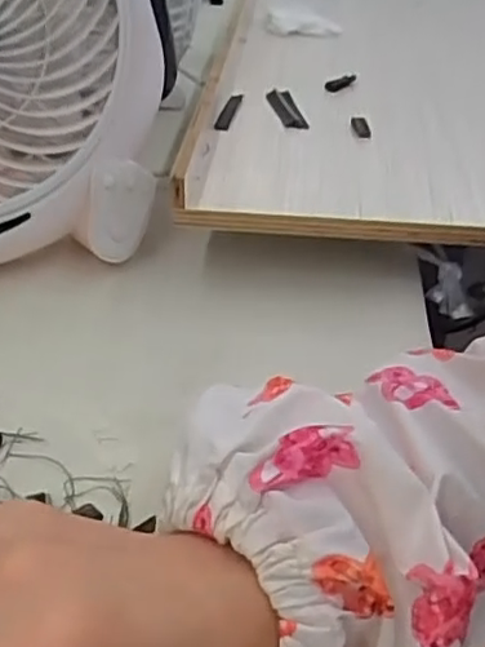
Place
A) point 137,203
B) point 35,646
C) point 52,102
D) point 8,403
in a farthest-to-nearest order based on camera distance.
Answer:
1. point 137,203
2. point 52,102
3. point 8,403
4. point 35,646

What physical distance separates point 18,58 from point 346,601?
30.3cm

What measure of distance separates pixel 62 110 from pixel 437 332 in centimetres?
24.9

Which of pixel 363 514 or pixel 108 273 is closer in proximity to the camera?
pixel 363 514

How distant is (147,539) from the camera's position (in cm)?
21.6

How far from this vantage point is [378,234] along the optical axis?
41.8cm

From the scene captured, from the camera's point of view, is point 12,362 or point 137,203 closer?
point 12,362

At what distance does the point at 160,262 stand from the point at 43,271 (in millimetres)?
71

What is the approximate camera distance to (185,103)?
2.222 feet

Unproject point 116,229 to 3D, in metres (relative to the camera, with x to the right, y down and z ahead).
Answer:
(-0.073, -0.054, 0.446)

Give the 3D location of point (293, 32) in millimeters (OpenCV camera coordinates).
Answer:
(46, -259, 693)

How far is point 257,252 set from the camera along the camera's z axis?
0.434 m

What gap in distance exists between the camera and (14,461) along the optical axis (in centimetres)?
32.7

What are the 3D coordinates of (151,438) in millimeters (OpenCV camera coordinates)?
(-41, 51, 341)

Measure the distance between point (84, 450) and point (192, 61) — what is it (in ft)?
1.844

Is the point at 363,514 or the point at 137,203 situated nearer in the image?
the point at 363,514

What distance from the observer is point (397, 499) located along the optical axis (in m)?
0.214

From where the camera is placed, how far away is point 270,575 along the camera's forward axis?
20.1 centimetres

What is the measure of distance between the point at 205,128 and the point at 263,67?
0.240 m

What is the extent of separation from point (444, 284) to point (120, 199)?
201 millimetres

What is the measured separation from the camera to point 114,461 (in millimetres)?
330

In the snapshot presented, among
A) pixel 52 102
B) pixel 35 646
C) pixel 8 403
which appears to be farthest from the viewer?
pixel 52 102

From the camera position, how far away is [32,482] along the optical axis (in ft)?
1.036
